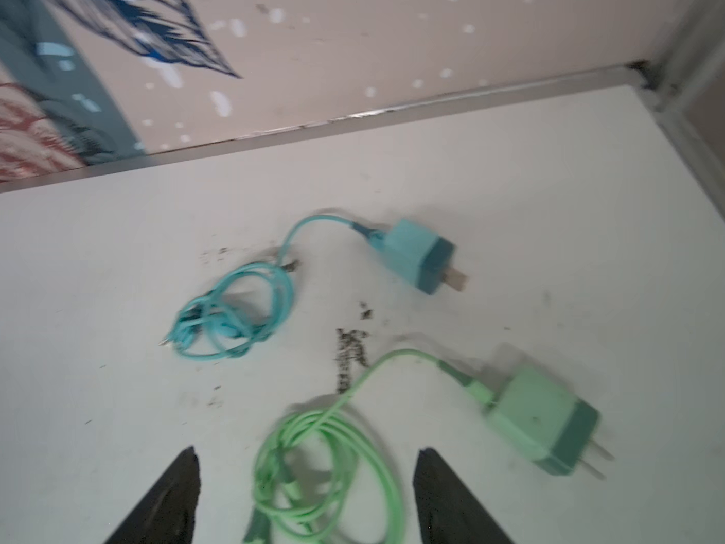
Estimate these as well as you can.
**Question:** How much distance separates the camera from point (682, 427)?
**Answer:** 0.241 meters

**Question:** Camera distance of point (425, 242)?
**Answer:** 0.254 meters

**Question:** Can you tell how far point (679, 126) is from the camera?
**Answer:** 0.392 meters

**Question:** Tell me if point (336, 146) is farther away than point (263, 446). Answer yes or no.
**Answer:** yes

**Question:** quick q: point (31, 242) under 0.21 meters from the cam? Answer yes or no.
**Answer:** no

